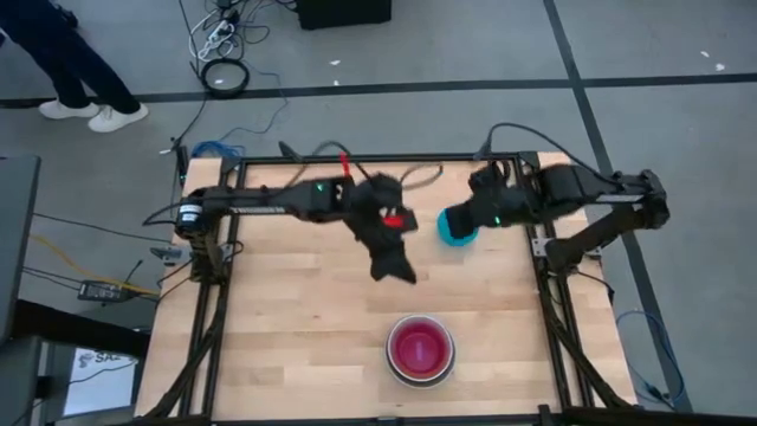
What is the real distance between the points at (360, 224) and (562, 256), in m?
0.519
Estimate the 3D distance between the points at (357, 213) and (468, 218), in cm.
20.4
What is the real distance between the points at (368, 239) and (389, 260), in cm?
7.9
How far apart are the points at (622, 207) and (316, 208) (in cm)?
59.1
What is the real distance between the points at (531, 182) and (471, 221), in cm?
13.4
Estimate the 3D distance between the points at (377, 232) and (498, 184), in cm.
23.9
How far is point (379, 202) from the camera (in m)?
0.623
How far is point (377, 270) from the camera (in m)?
0.631
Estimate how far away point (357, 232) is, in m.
0.689
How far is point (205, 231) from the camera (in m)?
0.674
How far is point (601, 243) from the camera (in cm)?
82.3
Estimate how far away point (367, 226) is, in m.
0.680
